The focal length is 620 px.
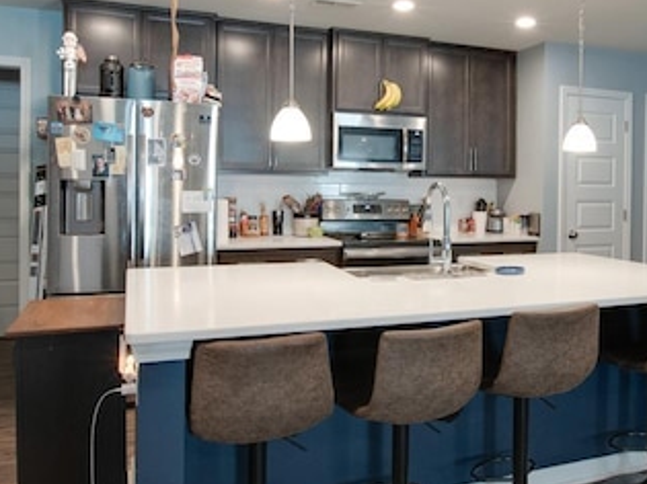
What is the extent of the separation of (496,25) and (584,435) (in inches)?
111

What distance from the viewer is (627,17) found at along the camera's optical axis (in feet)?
12.6

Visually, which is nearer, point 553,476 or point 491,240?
point 553,476

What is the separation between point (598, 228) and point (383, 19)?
2480 mm

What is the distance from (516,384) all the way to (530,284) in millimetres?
501

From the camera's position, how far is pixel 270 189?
483 cm

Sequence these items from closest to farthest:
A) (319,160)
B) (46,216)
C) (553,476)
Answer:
(553,476), (46,216), (319,160)

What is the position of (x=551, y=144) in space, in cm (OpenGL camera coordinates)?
(182, 78, -472)

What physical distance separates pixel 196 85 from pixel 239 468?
1.79 metres

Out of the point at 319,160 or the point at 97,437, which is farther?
the point at 319,160

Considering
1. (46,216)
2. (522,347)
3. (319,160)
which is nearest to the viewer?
(522,347)

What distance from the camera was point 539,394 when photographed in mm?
2079

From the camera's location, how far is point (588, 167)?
486 centimetres

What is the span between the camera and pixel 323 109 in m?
4.55

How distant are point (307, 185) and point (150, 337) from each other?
327cm

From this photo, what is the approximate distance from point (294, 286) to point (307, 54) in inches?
102

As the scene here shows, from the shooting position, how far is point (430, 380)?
190 centimetres

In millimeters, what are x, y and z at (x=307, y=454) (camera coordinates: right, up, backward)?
(-47, -770, -2347)

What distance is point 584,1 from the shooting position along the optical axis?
354 cm

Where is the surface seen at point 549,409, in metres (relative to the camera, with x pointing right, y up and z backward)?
(0.99, -0.72, -2.67)

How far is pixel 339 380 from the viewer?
2168 millimetres

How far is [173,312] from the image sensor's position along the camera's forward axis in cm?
193
